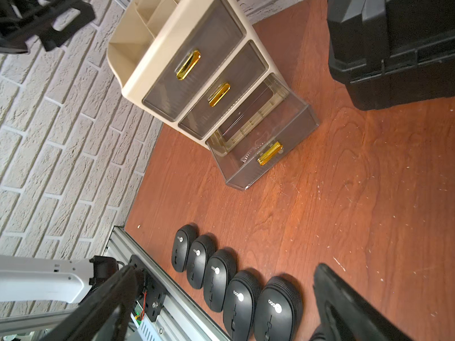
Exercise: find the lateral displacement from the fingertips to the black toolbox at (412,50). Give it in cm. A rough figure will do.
Estimate: 18 cm right.
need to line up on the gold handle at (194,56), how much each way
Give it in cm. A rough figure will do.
About 5 cm left and 10 cm up.
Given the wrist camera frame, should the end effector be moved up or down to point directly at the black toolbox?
Up, in the camera frame.
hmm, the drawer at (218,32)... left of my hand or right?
Looks like left.
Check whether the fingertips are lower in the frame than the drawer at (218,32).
Yes.
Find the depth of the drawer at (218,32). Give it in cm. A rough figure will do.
Somewhere near 29 cm.
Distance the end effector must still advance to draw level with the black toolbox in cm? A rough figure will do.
15 cm forward.
